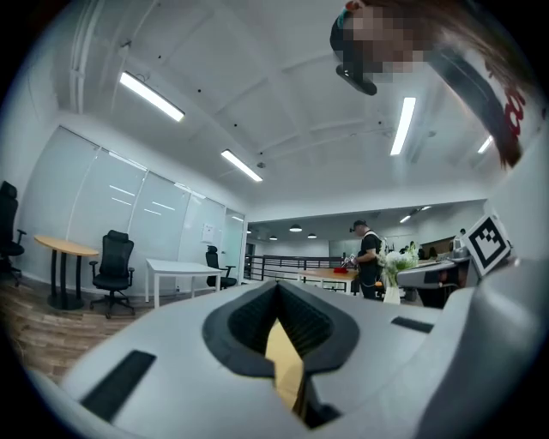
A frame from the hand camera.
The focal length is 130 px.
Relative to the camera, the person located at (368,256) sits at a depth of 149.1 centimetres.
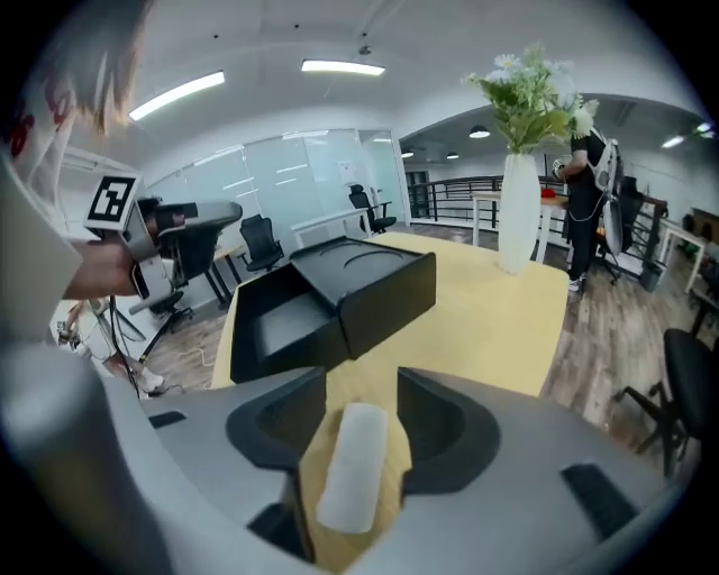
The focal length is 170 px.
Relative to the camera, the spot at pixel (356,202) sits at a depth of 256.7 centimetres.
